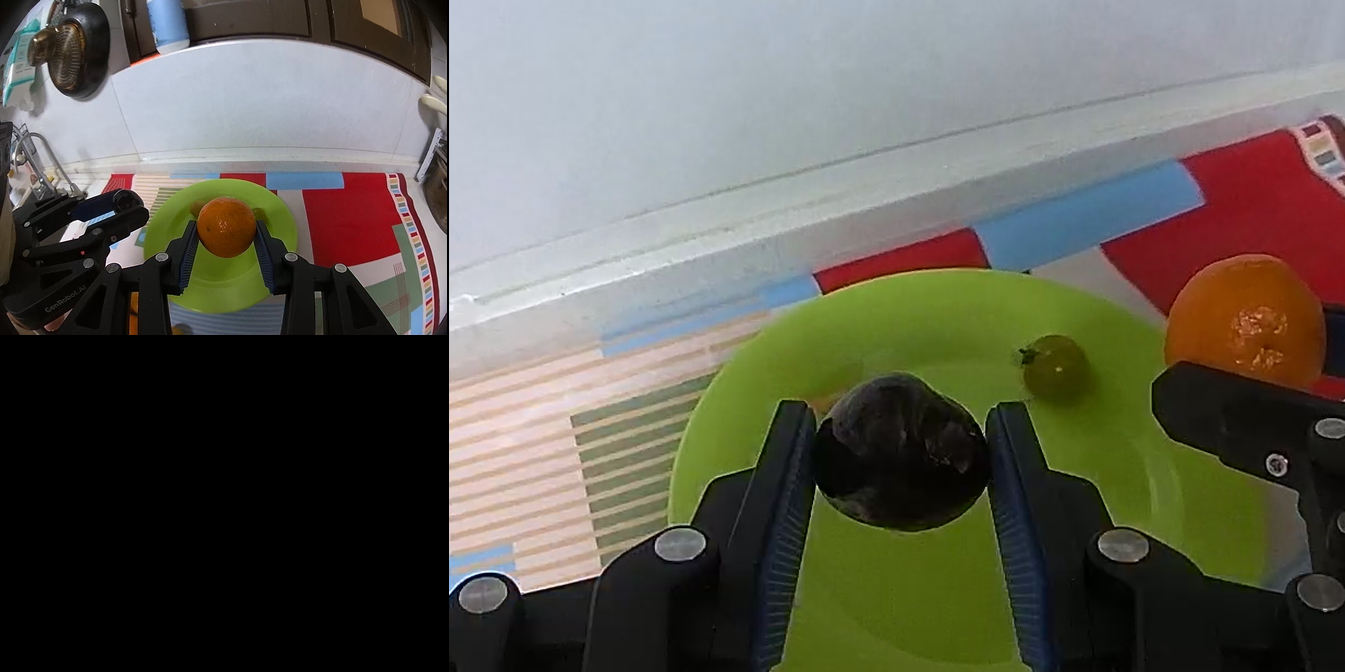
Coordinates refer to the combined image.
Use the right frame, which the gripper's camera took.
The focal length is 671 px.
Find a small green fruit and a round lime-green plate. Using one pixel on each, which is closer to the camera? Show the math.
Small green fruit: at (1054, 362), depth ≈ 26.0 cm
Round lime-green plate: at (909, 666), depth ≈ 18.3 cm
Compare the depths: 18.3 < 26.0
Answer: round lime-green plate
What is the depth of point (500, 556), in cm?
20.7
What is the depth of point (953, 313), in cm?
29.6
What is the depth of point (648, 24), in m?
0.231
